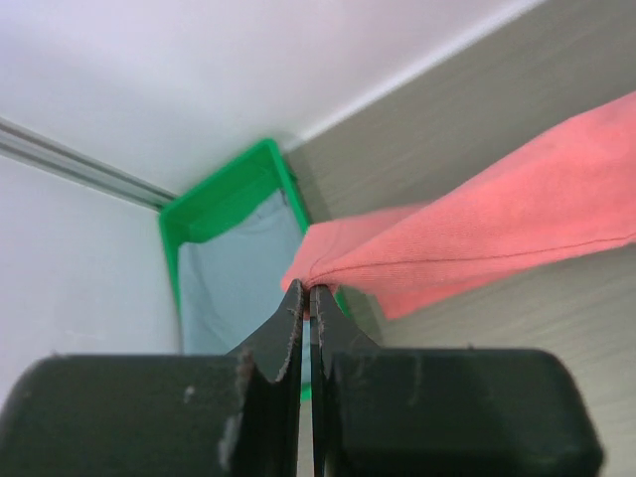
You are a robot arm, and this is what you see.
Pixel x=524, y=35 is at a depth of 0.518 m.
The distance from the camera to pixel x=443, y=67 exceeds that to pixel x=493, y=373 by 0.525 m.
The depth of pixel x=214, y=37 is 0.443 m.
Of the two, pixel x=269, y=458 and pixel x=451, y=94, the farther is pixel x=451, y=94.
